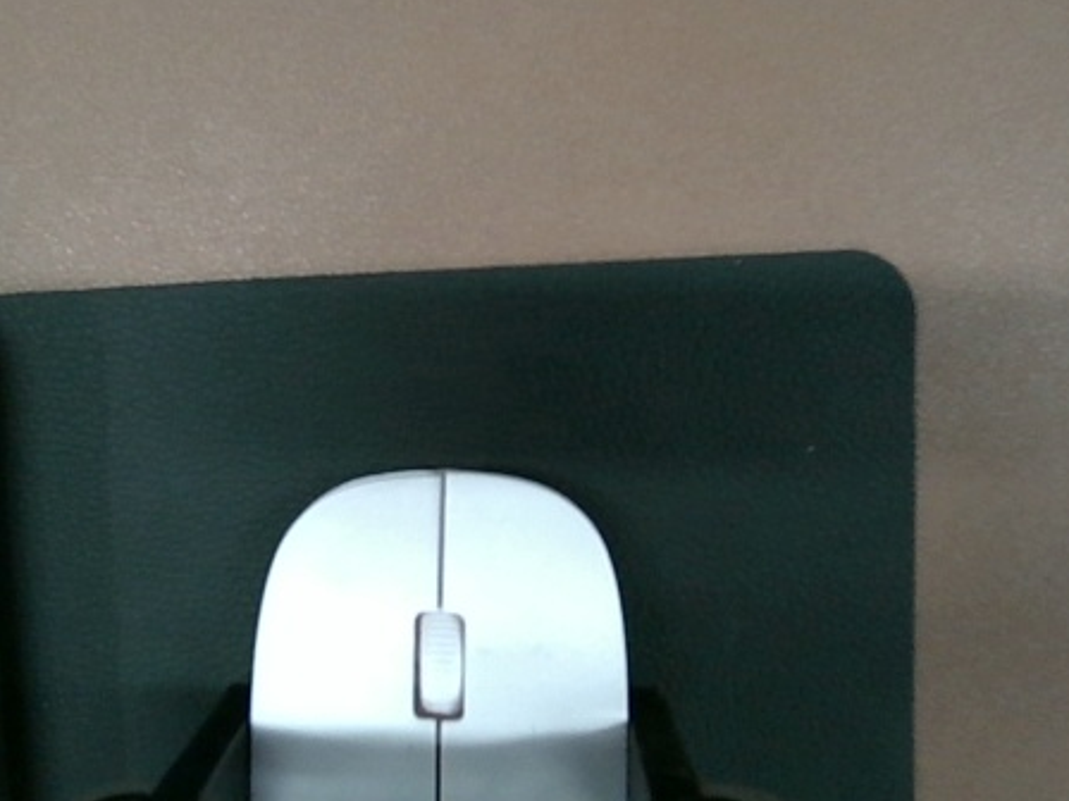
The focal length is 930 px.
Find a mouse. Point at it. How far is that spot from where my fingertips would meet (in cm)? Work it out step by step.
Where the fingertips would meet: at (443, 764), depth ≈ 16.4 cm
Mouse: at (437, 673), depth ≈ 14.0 cm
Ahead = object depth - fingertip depth = 14.0 - 16.4 = -2.4 cm
Right of the fingertips ≈ 0.1 cm
Down from the fingertips ≈ -2.3 cm
Straight-line distance = √(ahead² + right² + down²) = √((-2.4)² + 0.1² + (-2.3)²) = 3.3 cm
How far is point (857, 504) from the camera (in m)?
0.158
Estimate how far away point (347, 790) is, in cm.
13.8
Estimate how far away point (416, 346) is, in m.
0.153
